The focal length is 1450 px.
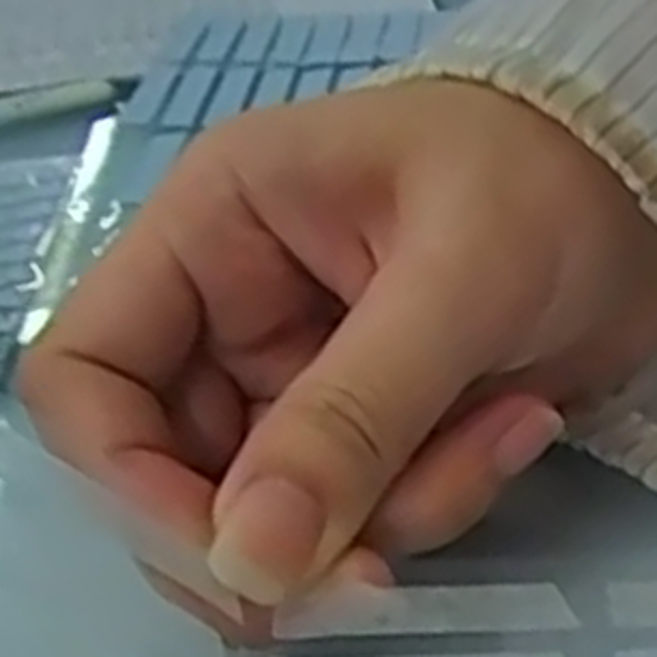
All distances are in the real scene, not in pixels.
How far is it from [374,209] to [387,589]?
58 millimetres

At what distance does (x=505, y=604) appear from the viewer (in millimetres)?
202

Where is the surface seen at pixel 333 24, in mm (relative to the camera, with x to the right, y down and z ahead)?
(2, -98, 472)

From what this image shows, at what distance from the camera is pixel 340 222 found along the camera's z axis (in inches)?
8.85

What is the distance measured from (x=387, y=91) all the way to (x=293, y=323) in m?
0.041

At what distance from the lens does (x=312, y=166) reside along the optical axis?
0.223 m

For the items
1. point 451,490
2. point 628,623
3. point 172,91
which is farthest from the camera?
point 172,91

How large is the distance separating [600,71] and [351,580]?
0.286ft

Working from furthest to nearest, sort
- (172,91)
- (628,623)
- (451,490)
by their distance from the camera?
1. (172,91)
2. (451,490)
3. (628,623)

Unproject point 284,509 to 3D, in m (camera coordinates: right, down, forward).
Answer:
(-0.006, 0.026, 0.207)

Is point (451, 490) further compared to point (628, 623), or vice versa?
point (451, 490)

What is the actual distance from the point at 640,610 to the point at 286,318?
0.238 ft

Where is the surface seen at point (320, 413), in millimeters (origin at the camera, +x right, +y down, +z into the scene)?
(-1, 12, 210)

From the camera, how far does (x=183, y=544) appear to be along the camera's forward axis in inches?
7.94

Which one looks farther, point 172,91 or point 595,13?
point 172,91

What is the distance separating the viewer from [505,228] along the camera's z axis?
0.693ft

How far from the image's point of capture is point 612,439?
0.846ft

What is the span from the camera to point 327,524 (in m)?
0.208

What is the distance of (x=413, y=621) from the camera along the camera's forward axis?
20.1cm

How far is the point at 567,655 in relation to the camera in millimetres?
196

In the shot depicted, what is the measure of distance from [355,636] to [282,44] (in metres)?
0.289

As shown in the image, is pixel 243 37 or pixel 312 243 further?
pixel 243 37

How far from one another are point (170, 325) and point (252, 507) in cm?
3.4
